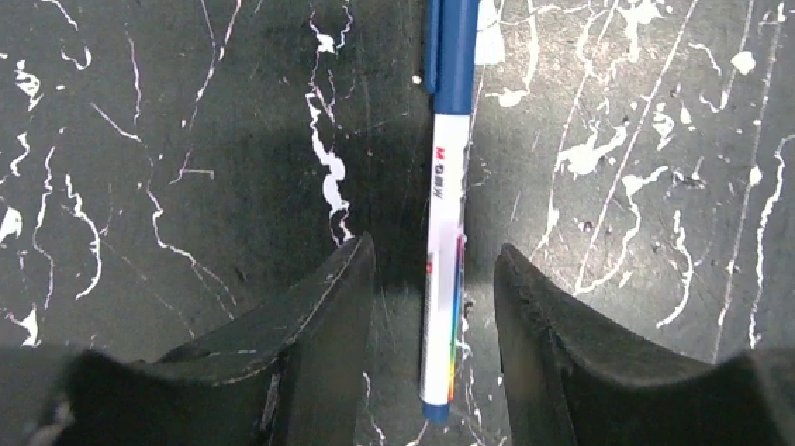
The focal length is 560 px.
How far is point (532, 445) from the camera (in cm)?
8.5
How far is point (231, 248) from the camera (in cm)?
17.4
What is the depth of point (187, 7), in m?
0.158
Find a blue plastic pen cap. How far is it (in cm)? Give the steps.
Location: (452, 21)
Edges: (426, 37), (475, 40)
Size in the image = √((475 − 426)² + (40 − 37)²) = 49 px
Real size ≈ 1.4 cm
Distance = focal length × real size ÷ size in the image = 560 × 1.4 ÷ 49 = 16.0 cm
